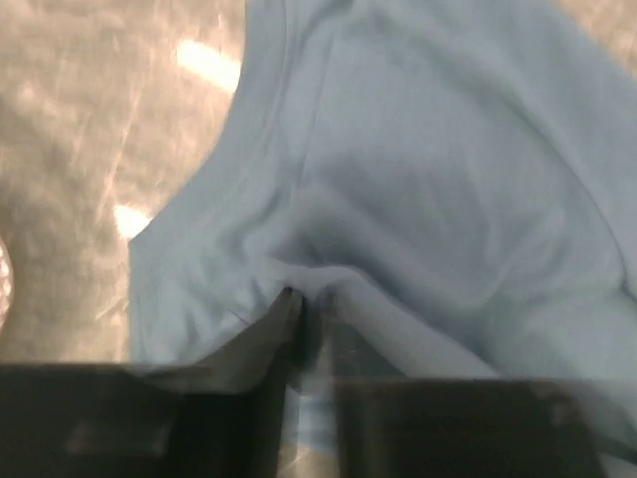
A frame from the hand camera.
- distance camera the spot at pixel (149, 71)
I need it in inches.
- About 9.7 in
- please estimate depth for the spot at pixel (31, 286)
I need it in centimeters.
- About 27.1 cm
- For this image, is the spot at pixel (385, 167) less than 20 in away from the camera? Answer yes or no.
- Yes
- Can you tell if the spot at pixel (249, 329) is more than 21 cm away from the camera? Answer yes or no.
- No
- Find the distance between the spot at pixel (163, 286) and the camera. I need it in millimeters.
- About 268 mm
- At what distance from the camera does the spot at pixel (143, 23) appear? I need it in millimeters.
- About 241 mm
